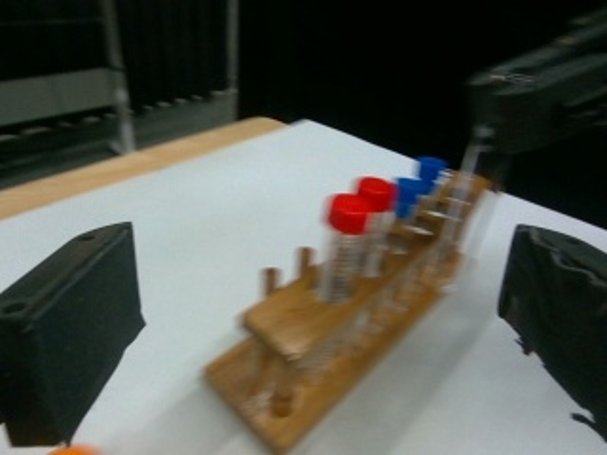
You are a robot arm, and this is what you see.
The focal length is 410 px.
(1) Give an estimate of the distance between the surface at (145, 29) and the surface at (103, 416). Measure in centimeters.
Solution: A straight line from the surface at (145, 29) to the surface at (103, 416) would be 232.6 cm long.
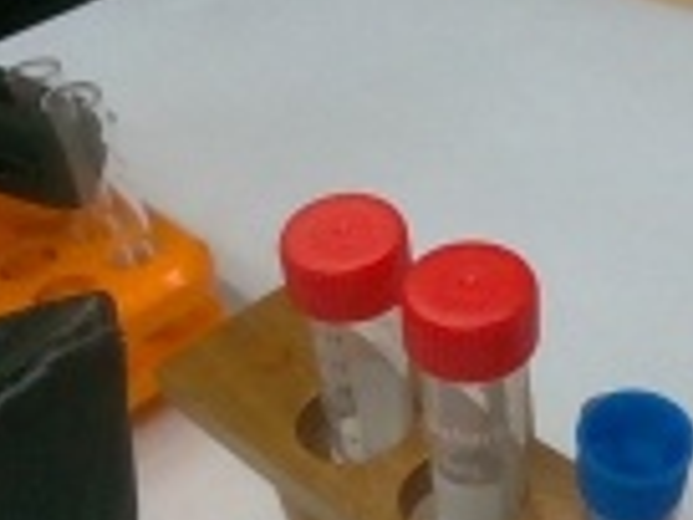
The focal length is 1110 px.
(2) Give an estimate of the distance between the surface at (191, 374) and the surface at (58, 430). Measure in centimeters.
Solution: A straight line from the surface at (191, 374) to the surface at (58, 430) would be 15.3 cm long.
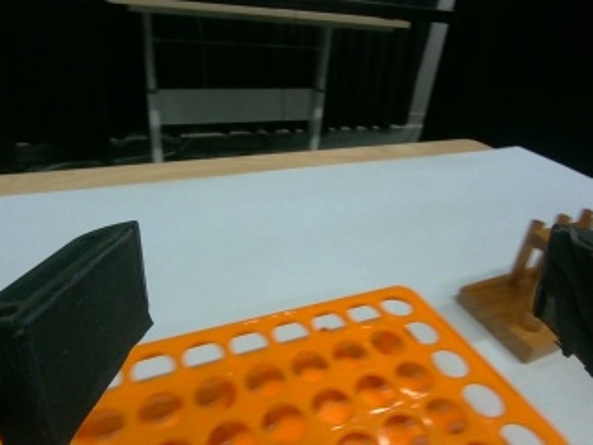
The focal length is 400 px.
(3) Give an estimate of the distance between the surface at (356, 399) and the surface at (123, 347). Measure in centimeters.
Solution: A straight line from the surface at (356, 399) to the surface at (123, 347) would be 12.5 cm long.
